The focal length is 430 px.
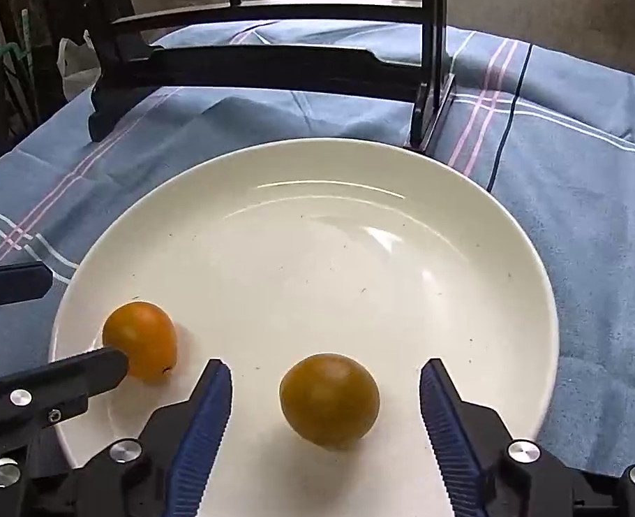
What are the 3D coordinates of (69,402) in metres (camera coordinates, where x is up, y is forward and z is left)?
(-0.045, 0.114, 0.079)

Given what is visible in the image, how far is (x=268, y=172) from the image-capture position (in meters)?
0.28

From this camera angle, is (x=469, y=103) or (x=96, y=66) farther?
(x=96, y=66)

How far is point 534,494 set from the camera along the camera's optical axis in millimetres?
61

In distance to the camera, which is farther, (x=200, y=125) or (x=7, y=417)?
(x=200, y=125)

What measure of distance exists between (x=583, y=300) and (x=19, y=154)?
21.90 inches

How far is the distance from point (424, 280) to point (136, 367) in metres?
0.15

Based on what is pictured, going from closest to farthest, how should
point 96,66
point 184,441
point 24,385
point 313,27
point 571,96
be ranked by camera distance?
1. point 184,441
2. point 24,385
3. point 571,96
4. point 313,27
5. point 96,66

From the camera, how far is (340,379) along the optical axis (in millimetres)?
158

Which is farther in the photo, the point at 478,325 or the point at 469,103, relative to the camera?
the point at 469,103

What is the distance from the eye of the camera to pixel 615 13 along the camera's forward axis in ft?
2.09

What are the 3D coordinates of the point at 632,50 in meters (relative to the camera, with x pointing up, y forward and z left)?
(0.455, 0.667, -0.683)

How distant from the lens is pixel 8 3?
1.18m

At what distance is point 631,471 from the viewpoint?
2.43 inches

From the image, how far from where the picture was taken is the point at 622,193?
0.26 metres

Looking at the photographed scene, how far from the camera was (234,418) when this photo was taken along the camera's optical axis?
0.624 feet

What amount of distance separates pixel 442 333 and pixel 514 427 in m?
0.07

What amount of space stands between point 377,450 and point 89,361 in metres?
0.12

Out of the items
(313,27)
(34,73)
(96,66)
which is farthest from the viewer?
(34,73)

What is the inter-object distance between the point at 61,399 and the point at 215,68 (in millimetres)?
347

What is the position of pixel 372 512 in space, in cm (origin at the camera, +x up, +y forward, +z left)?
(-10.0, 14.7, -2.1)

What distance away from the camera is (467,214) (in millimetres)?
233
